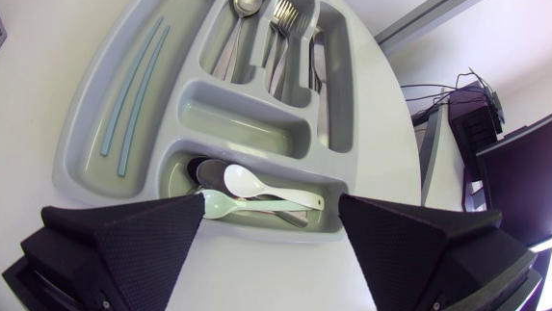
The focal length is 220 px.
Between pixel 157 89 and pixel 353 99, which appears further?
pixel 353 99

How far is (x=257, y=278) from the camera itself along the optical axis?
194mm

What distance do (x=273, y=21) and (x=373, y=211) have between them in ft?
0.978

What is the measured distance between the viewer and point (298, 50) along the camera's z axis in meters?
0.270

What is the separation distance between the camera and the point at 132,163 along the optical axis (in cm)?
16.2

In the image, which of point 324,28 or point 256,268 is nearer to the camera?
point 256,268

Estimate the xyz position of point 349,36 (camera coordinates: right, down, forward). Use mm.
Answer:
(115, -184, 291)

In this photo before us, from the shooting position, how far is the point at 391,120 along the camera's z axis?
39.2cm

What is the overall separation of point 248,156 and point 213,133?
0.146 feet

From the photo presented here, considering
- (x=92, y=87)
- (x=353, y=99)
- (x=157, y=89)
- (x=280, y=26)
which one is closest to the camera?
(x=92, y=87)

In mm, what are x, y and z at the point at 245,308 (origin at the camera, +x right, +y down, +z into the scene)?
(-30, 154, 179)

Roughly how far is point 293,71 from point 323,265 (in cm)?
24.2

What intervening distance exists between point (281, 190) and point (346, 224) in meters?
0.123

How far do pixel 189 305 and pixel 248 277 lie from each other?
0.213 ft

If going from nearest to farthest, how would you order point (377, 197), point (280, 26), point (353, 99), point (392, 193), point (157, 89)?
point (157, 89) → point (353, 99) → point (280, 26) → point (377, 197) → point (392, 193)

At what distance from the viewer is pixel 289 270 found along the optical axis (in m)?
0.213

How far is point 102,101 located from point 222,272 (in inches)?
7.59

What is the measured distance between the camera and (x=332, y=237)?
0.211 meters

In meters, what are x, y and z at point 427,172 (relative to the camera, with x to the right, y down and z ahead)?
(0.400, 0.052, 0.480)

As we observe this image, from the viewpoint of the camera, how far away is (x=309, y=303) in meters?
0.213

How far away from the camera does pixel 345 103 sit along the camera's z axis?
0.265 m

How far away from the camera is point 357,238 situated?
0.270ft
